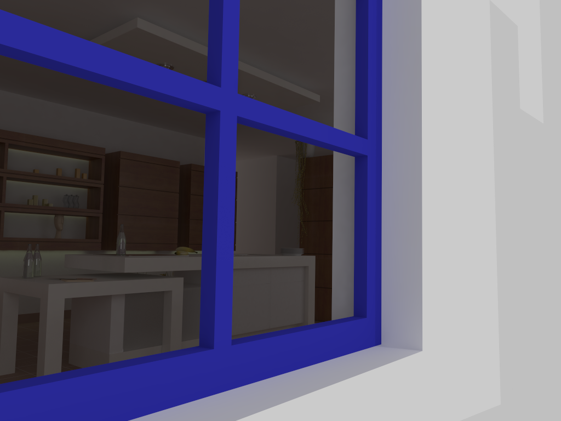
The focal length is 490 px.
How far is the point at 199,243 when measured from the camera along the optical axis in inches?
266

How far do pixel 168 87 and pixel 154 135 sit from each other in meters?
6.40

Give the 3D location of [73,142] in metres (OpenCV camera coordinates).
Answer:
(-2.47, -0.81, 5.80)

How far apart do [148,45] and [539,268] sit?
305 centimetres

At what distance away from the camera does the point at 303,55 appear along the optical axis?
13.4ft

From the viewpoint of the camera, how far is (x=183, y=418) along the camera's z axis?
527mm

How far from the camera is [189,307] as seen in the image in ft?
12.4

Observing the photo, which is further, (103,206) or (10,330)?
(103,206)

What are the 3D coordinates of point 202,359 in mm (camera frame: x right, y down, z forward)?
(-95, 183, 598)

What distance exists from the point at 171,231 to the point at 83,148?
1.55 metres

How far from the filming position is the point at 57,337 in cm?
289

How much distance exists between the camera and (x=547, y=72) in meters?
1.82

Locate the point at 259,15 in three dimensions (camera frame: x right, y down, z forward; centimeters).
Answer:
(-15, -136, 340)

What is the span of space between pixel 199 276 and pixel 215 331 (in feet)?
12.1

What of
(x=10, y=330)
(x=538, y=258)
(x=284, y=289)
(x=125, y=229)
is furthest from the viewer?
(x=125, y=229)

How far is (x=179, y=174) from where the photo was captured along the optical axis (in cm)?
686

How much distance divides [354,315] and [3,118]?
543 centimetres

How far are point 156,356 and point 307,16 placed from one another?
10.6 feet

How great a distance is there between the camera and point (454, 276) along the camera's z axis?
1.03 meters

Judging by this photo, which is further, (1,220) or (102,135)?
(102,135)

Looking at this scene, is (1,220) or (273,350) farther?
(1,220)

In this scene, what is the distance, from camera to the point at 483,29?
1236 mm

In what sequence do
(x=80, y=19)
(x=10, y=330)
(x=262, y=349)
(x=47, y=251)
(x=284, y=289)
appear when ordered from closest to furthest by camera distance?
(x=262, y=349)
(x=10, y=330)
(x=80, y=19)
(x=284, y=289)
(x=47, y=251)
